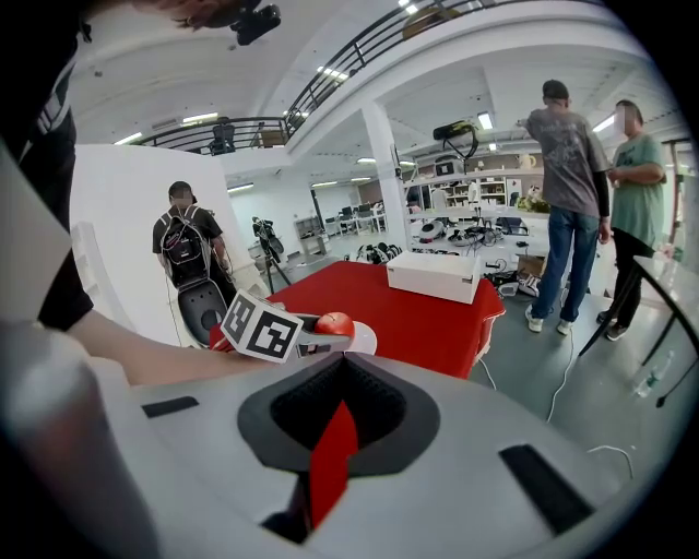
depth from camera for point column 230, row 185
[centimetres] 358.0 centimetres
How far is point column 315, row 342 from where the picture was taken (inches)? 9.5 inches
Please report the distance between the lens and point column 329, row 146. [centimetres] 334.3 centimetres
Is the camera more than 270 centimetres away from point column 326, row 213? yes
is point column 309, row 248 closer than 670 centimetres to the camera yes
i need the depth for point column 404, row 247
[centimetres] 233.8 centimetres
